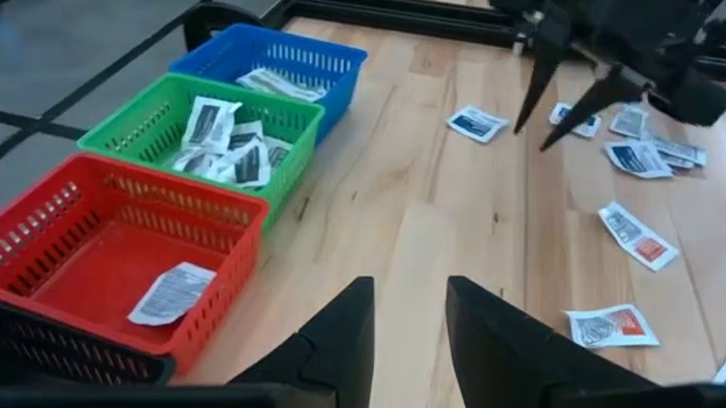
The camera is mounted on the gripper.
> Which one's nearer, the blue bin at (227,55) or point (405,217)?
Point (405,217)
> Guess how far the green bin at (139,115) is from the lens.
36.7 cm
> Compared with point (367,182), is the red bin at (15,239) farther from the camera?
No
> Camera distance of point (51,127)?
187.2 cm
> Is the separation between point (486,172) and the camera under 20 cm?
No
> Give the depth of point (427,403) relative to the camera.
25.0 cm
